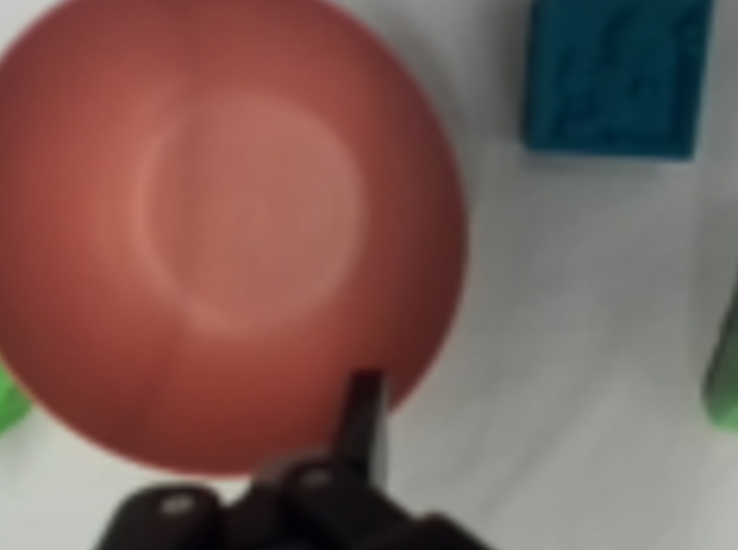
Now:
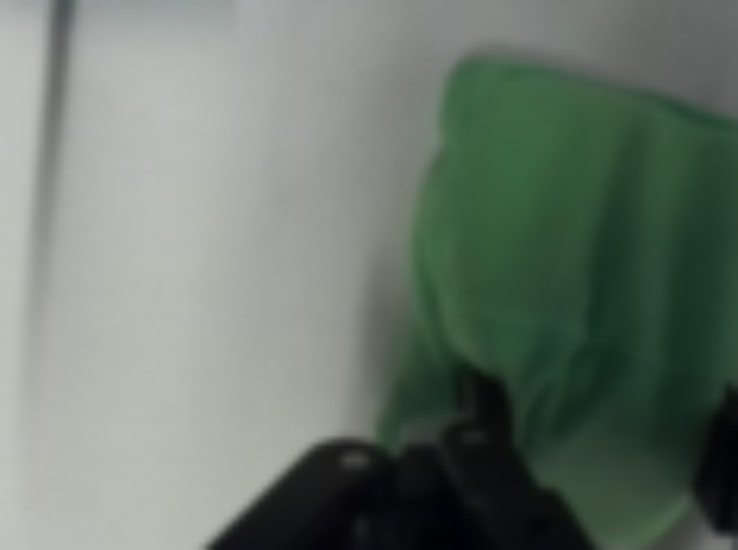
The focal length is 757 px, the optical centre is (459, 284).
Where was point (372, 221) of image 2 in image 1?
[730, 286]
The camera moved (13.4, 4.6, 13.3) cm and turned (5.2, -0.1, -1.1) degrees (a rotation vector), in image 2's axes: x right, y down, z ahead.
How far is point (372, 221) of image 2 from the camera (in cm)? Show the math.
Match in image 1: (730, 286)
Lens distortion: small
Without the rotation = (730, 286) rotated by (-5.2, 0.1, 1.1) degrees = (732, 360)
Shift in x = 732 − 372 = 360 px
Pixels from centre = 732 − 459 = 273 px
Depth = (focal length × move right − pixels from centre × move ahead) ÷ shift = (757 × 13.4 − 273 × 13.3) ÷ 360 = (10143.8 − 3630.9) ÷ 360 = 6512.9 ÷ 360 = 18.1 cm
